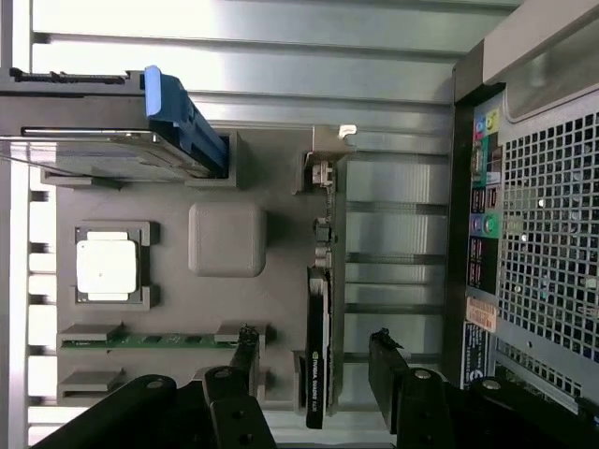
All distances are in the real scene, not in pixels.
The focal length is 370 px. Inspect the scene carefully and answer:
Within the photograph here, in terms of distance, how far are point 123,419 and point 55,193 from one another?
259 mm

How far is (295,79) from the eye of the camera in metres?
0.284

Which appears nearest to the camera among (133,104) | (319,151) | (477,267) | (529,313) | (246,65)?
(133,104)

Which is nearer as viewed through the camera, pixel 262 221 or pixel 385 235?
pixel 262 221

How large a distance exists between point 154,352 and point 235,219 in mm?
189

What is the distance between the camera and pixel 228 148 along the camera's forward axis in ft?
0.802

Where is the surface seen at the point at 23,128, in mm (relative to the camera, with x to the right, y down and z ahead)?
(-97, -35, 128)

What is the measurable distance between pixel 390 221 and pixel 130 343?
0.212m

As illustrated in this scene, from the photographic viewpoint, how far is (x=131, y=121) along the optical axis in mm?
129

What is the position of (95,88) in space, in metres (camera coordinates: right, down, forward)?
(-0.072, -0.050, 0.129)

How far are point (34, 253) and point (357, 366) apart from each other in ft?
0.881

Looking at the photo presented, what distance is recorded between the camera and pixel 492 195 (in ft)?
0.809

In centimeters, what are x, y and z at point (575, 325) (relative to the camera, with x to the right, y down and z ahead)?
(13.1, 4.6, 17.3)

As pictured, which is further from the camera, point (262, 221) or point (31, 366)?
point (31, 366)

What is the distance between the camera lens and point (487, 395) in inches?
3.61

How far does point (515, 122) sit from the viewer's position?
0.224 metres

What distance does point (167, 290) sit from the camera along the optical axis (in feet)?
0.915

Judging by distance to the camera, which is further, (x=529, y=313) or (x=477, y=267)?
(x=477, y=267)

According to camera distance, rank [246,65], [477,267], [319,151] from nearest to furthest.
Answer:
[319,151], [477,267], [246,65]

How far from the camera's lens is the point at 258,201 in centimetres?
27.9

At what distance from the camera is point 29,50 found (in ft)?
0.912

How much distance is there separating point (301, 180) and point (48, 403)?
26.6cm

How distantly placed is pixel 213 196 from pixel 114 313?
116mm
